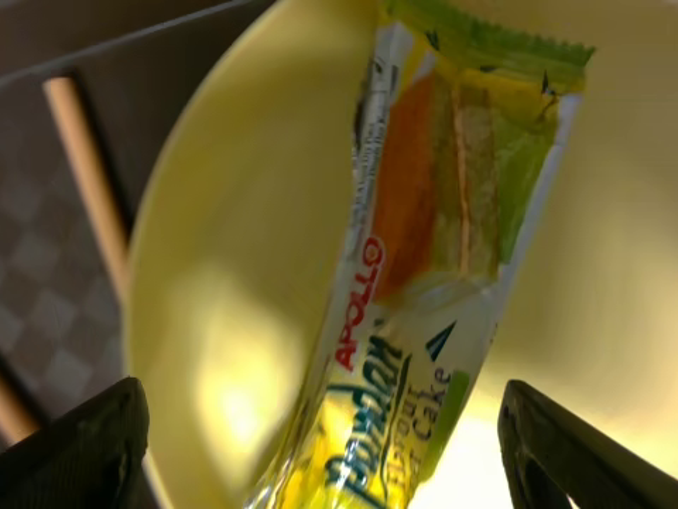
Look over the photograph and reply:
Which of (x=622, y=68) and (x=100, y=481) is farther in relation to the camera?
(x=622, y=68)

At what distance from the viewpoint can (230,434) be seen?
0.124 metres

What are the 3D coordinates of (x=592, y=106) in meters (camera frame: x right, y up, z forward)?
(0.063, 0.036, 0.115)

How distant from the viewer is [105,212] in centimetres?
12.4

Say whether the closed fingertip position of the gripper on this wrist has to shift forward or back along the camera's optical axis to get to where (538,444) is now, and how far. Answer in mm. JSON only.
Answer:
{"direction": "back", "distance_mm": 18}

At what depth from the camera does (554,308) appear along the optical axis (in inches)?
4.70

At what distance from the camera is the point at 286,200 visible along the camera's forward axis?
121 millimetres

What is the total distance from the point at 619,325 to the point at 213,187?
109 mm

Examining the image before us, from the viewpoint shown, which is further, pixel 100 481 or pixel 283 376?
pixel 283 376

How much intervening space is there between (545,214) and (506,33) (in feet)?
0.147

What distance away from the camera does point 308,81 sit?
0.380 ft

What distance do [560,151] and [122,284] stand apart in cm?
12.0

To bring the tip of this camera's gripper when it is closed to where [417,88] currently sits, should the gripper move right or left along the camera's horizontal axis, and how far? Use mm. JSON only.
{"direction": "right", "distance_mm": 22}

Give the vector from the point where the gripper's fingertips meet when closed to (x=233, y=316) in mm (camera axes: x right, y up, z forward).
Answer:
(-24, 18, 27)

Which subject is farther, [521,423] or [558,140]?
[558,140]

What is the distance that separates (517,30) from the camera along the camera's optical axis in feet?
0.367

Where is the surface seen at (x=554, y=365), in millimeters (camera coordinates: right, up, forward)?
(55, -29, 120)

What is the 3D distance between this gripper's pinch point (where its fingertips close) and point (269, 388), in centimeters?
3.2

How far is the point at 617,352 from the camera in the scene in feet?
0.389

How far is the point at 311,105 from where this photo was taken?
0.118 meters

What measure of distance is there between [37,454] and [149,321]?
0.173 feet

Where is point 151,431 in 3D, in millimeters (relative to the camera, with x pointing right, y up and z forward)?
(-47, -44, 112)

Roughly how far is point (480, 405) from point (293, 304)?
0.184ft

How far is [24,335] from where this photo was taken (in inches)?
5.13

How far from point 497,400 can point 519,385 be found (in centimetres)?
3.4
